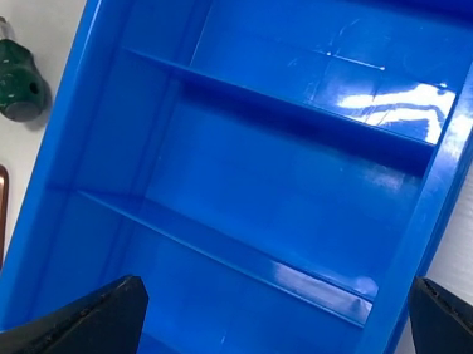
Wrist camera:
<question>distance gripper fingertips→the screwdriver? Measure in m. Answer in a sentence.</question>
<answer>That's about 0.294 meters.</answer>
<question>Should the hand be moved left or right to match up with the blue tray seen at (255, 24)? Tell me briefly.</question>
<answer>My answer: left.</answer>
